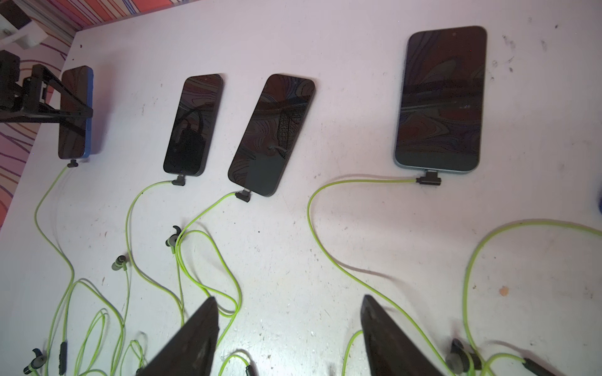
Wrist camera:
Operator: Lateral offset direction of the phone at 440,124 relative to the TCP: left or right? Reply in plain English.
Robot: With the gripper as reference, the phone at 440,124 sits to the right.
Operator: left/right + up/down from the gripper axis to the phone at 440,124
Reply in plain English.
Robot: The in-plane displacement from the gripper axis to the phone at 440,124 amounts to 5.8in to the right and 1.8in up.
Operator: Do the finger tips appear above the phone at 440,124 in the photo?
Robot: No.
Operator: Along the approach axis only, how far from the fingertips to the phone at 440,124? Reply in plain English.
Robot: The gripper's remaining advance to be level with the phone at 440,124 is 6.1in.
